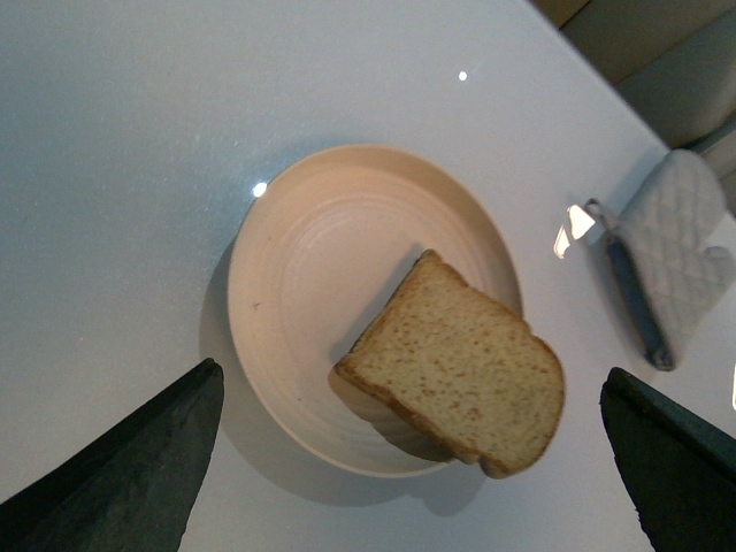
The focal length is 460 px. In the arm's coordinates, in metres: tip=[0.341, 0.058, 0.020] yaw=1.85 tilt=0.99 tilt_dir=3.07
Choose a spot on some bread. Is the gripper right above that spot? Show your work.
Bread: pixel (460, 368)
Spot straight below the gripper: (214, 428)
Gap right in the picture ≈ 0.143 m
Gap up in the picture ≈ 0.042 m
Picture right, in the arm's axes = (cos(yaw), sin(yaw)) = (cos(1.85), sin(1.85)) = (-0.276, 0.961)
Picture up, in the arm's axes = (-sin(yaw), cos(yaw)) = (-0.961, -0.276)
Move = gap right × picture right + gap up × picture up = 0.143 × (-0.276, 0.961) + 0.042 × (-0.961, -0.276) = (-0.080, 0.126) m
New position = tip + move = (0.341, 0.058) + (-0.080, 0.126) = (0.261, 0.184) m
Distance to move = √((-0.080)² + 0.126²) = 0.149 m
Lined up (within 0.02 m)? 0.149 ≥ 0.02, so no
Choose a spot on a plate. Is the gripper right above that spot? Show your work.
Plate: pixel (312, 254)
Spot straight below the gripper: (214, 428)
Gap right in the picture ≈ 0.047 m
Gap up in the picture ≈ 0.117 m
Picture right, in the arm's axes = (cos(yaw), sin(yaw)) = (cos(1.85), sin(1.85)) = (-0.276, 0.961)
Picture up, in the arm's axes = (-sin(yaw), cos(yaw)) = (-0.961, -0.276)
Move = gap right × picture right + gap up × picture up = 0.047 × (-0.276, 0.961) + 0.117 × (-0.961, -0.276) = (-0.125, 0.013) m
New position = tip + move = (0.341, 0.058) + (-0.125, 0.013) = (0.216, 0.071) m
Distance to move = √((-0.125)² + 0.013²) = 0.126 m
Lined up (within 0.02 m)? 0.126 ≥ 0.02, so no
